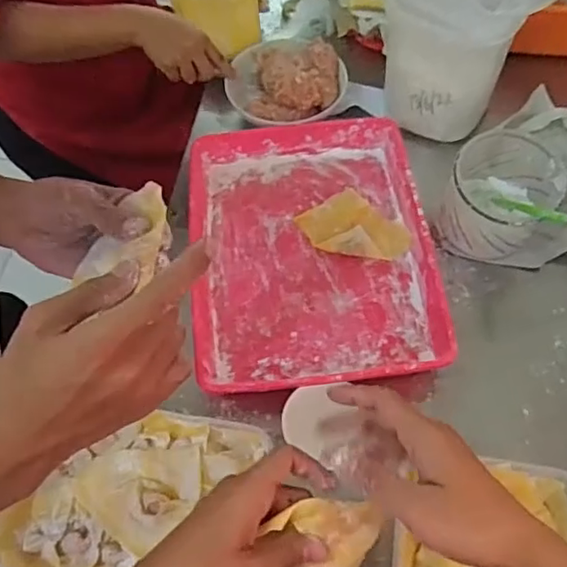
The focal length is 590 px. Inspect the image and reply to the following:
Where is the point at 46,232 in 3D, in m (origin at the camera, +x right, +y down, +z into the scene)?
(-0.184, -0.040, 0.456)

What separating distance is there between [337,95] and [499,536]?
0.631 meters

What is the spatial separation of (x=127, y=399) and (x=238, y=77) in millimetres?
608

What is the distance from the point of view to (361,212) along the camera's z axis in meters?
0.757

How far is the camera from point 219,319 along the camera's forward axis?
69.3cm

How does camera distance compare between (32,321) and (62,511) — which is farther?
(62,511)

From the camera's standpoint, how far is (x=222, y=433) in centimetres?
59.5

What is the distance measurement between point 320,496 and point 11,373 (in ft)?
0.695

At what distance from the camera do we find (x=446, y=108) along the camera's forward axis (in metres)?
0.776

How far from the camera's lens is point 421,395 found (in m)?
0.639

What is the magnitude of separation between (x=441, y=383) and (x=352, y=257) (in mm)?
186

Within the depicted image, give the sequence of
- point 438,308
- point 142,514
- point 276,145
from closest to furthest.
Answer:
point 142,514 → point 438,308 → point 276,145

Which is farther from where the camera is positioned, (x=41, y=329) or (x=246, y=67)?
(x=246, y=67)

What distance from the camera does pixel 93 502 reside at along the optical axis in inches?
21.17

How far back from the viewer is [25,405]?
333 millimetres

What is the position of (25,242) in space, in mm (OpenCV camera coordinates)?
(-206, -33, 469)

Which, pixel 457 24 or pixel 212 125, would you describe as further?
pixel 212 125

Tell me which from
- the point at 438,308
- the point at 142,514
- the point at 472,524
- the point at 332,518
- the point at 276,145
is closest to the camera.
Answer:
the point at 472,524

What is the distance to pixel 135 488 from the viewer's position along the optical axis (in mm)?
539

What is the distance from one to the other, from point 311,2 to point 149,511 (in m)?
0.830

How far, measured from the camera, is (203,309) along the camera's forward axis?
0.672m

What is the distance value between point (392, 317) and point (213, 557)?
0.397 metres

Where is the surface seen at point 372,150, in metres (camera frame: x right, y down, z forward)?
(0.123, -0.183, 0.809)
